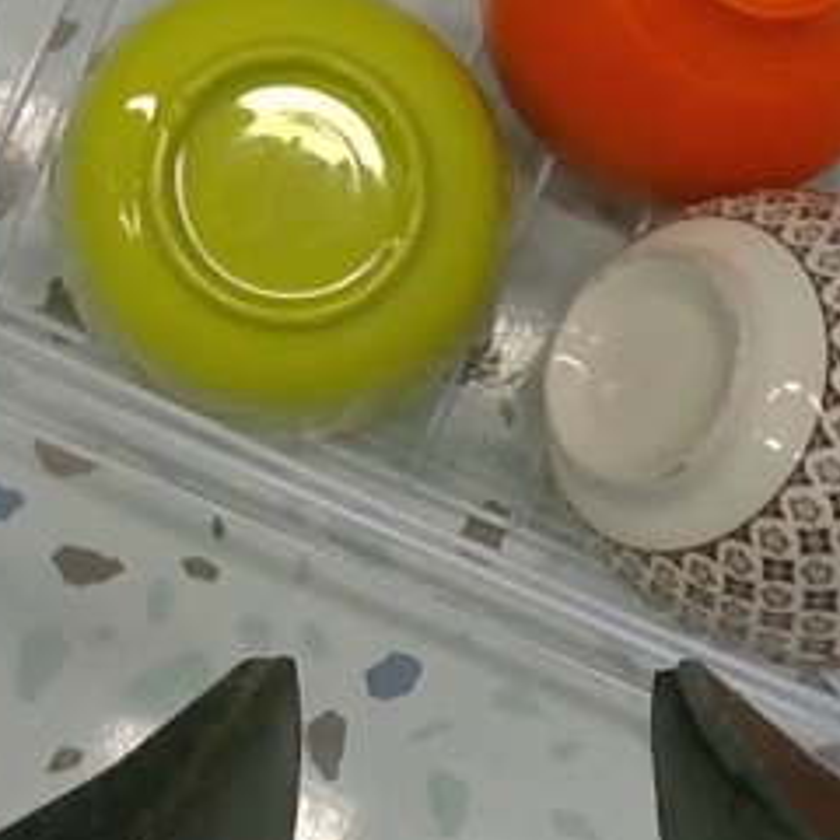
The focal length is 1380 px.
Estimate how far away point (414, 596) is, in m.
0.381
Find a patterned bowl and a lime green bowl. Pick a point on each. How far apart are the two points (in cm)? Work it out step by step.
Patterned bowl: at (810, 404), depth ≈ 27.9 cm
Lime green bowl: at (281, 166), depth ≈ 29.1 cm
Difference in the image plane ≈ 12.0 cm
Depth difference = 29.1 - 27.9 = 1.2 cm
Total distance = √(difference in the image plane² + depth difference²) = √(12.0² + 1.2²) = 12.1 cm
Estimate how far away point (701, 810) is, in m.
0.123
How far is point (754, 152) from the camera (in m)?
0.320
